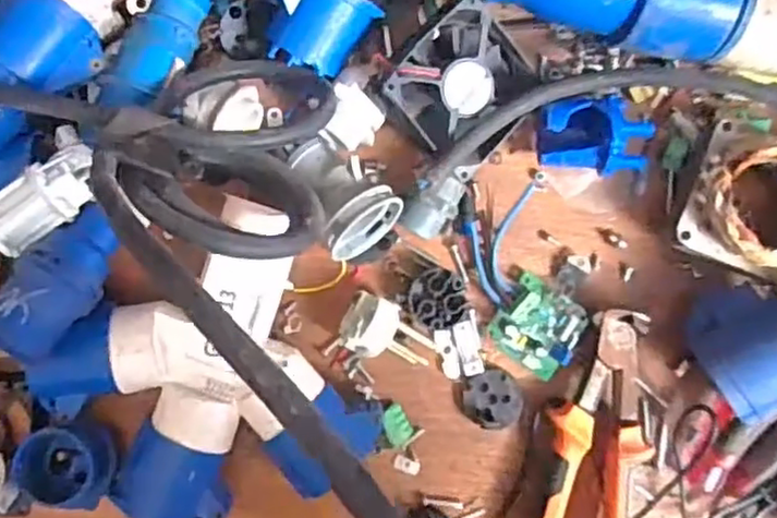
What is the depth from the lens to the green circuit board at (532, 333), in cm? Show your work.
Edge pixels: (561, 288), (517, 364)
Real size across the view ≈ 5.4 cm
Size in the image = √((561 - 517)² + (364 - 288)²) = 88 px
Focal length ≈ 720 px
Depth = focal length × real size / size in the image = 720 × 5.4 / 88 = 44.2 cm
